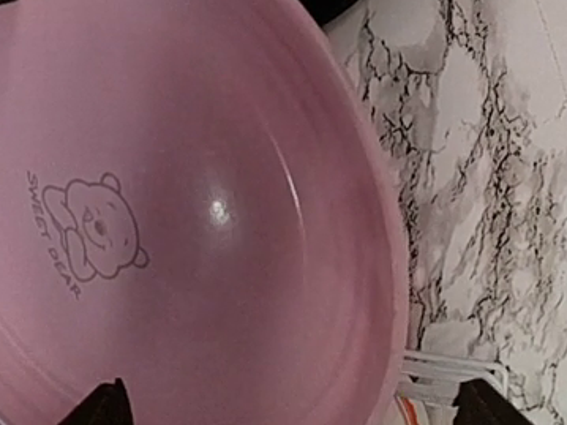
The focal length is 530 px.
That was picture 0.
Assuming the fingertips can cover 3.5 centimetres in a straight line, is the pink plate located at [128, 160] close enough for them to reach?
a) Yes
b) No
b

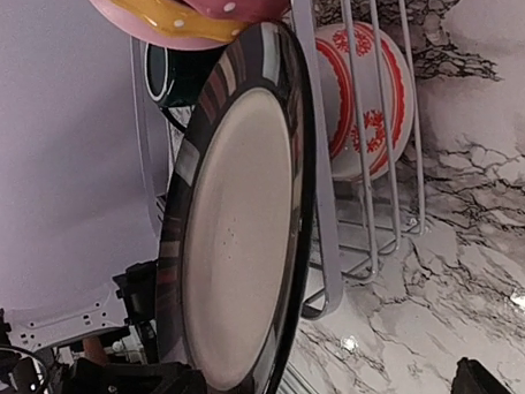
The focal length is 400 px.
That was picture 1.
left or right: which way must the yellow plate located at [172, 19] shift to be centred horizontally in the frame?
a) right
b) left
a

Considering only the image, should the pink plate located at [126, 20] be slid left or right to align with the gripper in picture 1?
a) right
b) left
a

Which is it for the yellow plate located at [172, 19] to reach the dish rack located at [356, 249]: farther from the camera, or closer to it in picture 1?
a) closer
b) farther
b

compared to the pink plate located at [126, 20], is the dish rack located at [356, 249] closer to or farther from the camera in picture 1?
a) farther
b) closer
a

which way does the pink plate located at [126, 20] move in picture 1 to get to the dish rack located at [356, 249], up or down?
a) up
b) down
b

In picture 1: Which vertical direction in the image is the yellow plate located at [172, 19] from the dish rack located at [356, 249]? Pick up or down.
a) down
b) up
b

